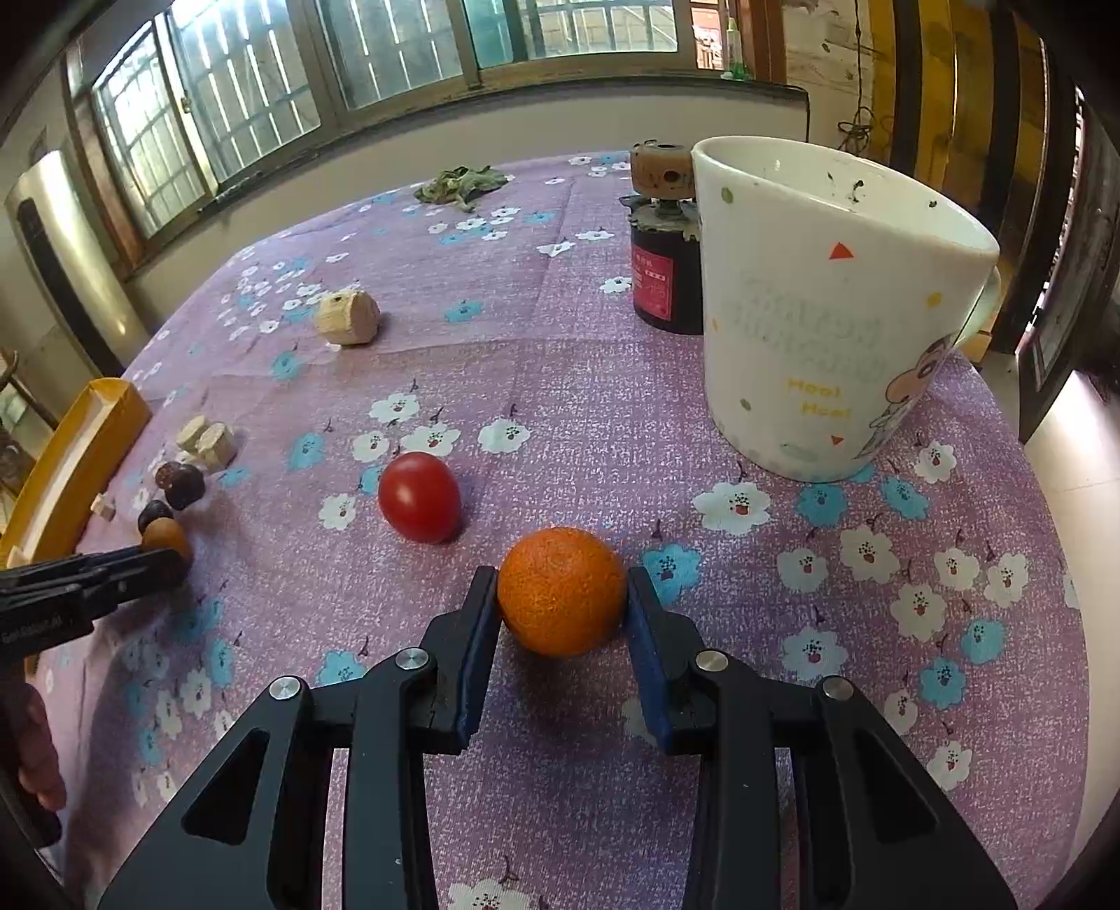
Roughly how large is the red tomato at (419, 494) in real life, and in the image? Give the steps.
Real size ≈ 3.0 cm
Edges: (419, 452), (419, 542)
Apparent size = 542 − 452 = 90 px
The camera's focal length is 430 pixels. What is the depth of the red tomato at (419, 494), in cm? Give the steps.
Distance from the camera = focal length × real size / apparent size = 430 × 3.0 / 90 = 14.3 cm
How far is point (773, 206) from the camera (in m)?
0.073
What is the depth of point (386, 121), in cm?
84.4
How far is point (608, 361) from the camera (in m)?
0.194
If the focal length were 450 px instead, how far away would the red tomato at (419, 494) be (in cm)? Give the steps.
Distance from the camera = focal length × real size / apparent size = 450 × 3.0 / 90 = 15.0 cm
